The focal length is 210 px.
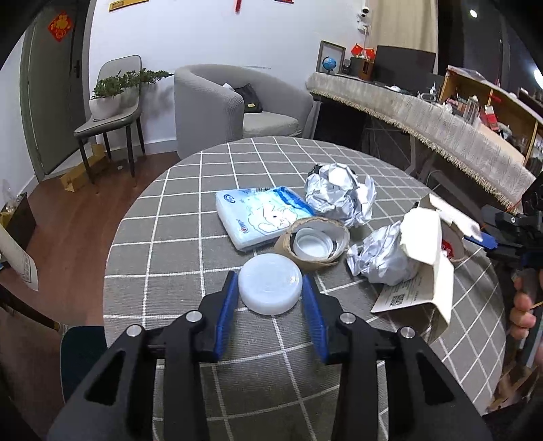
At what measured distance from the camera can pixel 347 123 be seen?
1.44 meters

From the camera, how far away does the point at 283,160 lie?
0.28 m

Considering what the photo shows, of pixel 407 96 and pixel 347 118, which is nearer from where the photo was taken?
pixel 407 96

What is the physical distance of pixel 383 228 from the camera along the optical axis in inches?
5.45

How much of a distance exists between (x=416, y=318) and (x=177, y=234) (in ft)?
0.68

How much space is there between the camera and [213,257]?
147mm

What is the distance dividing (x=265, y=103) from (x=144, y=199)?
1.25 m

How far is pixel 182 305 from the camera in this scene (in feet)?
0.38

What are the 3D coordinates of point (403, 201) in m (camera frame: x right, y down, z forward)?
(0.190, -0.033, 0.253)

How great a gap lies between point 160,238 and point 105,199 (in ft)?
3.92

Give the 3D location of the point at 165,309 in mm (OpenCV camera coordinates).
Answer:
(-66, 53, 111)

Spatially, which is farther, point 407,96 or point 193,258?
point 407,96

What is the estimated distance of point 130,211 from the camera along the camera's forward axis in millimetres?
170

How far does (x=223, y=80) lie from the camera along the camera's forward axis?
3.537ft

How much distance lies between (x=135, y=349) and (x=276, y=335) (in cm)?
8.1

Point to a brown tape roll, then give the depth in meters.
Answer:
(316, 245), 0.153 meters

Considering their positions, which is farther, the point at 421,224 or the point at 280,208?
the point at 280,208

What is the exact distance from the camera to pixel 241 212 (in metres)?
0.16

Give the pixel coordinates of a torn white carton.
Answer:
(424, 265)
